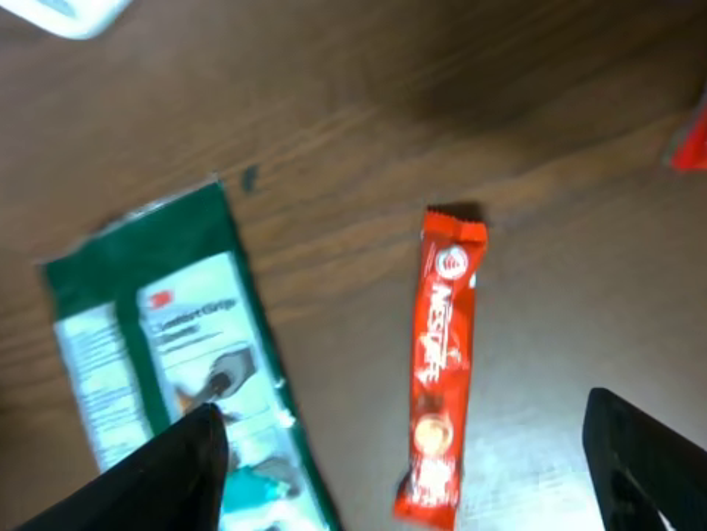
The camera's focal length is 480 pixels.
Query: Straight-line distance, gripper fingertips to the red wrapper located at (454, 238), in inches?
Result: 5.7
